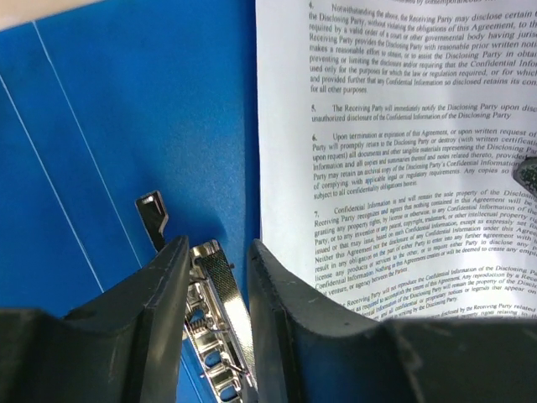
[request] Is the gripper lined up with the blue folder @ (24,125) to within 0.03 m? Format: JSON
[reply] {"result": false}
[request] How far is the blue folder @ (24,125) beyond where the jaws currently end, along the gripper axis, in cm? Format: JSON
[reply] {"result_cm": 2.7}
